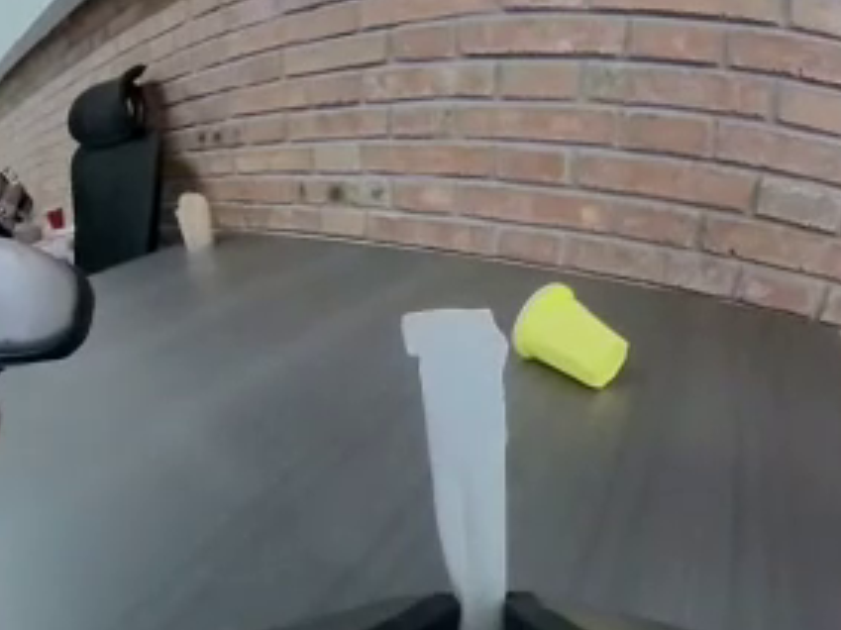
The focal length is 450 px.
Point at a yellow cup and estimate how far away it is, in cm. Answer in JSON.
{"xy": [566, 337], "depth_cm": 35.3}
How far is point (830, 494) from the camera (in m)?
0.254
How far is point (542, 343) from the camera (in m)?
0.362
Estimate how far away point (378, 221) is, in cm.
73.0
